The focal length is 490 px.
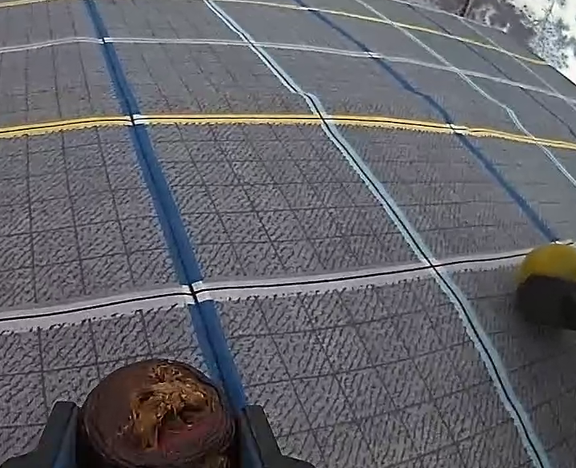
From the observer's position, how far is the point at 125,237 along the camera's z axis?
0.164 metres

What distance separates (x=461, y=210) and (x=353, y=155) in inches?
2.41

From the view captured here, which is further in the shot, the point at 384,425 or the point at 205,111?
the point at 205,111

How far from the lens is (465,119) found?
339mm

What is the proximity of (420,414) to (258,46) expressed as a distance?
0.889 feet

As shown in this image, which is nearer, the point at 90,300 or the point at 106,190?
the point at 90,300

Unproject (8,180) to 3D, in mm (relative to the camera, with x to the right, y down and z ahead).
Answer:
(-108, -23, 171)

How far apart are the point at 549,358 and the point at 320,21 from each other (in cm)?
34.8

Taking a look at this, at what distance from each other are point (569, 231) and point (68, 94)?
0.296 meters

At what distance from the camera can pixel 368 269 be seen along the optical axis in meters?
0.187

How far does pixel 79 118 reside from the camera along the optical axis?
8.40 inches

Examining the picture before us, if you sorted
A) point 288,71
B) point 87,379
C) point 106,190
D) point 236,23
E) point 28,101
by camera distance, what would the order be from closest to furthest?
point 87,379 < point 106,190 < point 28,101 < point 288,71 < point 236,23

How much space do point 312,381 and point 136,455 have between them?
6.6 centimetres

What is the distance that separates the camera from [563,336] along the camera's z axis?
19.6 centimetres

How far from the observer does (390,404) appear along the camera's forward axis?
0.145 m

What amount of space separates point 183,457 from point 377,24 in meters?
0.477

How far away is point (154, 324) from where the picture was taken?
14.2cm

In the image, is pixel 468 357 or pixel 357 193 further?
pixel 357 193

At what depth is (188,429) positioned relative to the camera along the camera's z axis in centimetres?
9.7

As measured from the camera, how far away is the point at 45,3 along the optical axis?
0.331 meters

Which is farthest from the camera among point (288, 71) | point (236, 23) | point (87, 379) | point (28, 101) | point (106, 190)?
point (236, 23)

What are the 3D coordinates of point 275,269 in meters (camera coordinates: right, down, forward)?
(-0.004, 0.012, 0.173)

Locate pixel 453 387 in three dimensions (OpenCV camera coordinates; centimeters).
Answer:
(5.9, 4.9, 15.7)
